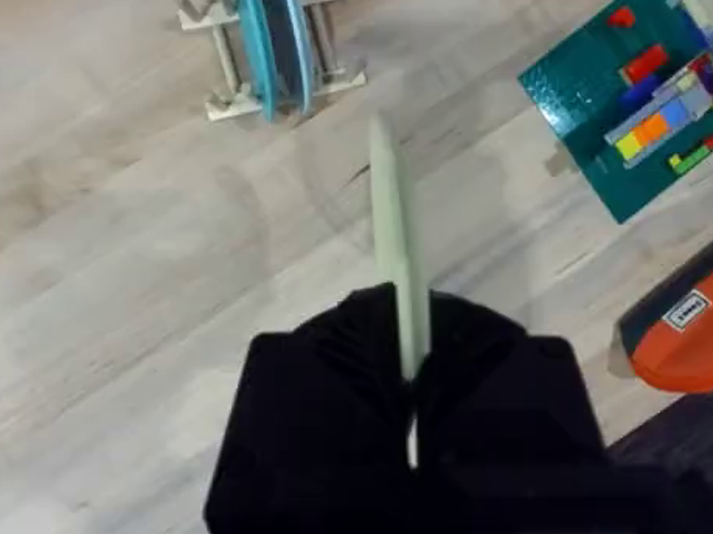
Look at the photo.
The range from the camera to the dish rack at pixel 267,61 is 35 cm.
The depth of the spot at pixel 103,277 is 48 cm.
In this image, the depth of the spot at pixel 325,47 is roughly 45 cm.
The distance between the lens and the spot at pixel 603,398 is 51 cm.
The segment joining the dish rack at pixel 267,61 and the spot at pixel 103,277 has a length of 24 cm.
